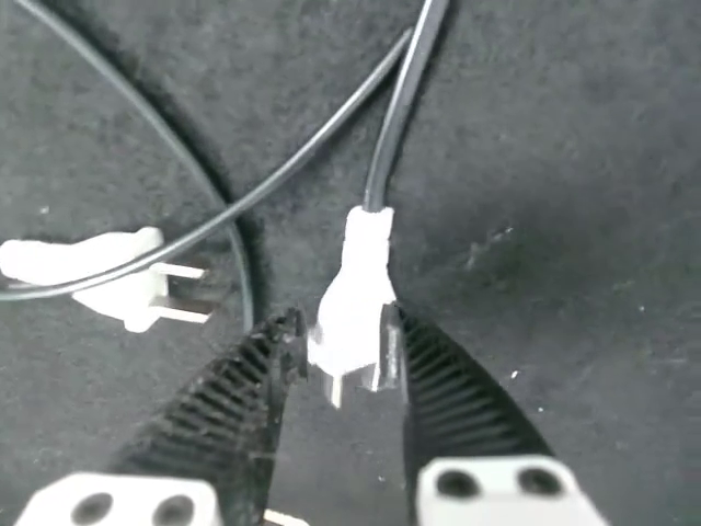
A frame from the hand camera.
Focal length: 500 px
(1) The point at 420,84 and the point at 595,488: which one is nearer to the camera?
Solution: the point at 420,84
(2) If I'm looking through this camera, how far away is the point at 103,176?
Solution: 11.1 cm
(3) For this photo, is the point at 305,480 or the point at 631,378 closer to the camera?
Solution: the point at 631,378
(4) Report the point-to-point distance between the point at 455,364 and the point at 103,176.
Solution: 8.7 cm
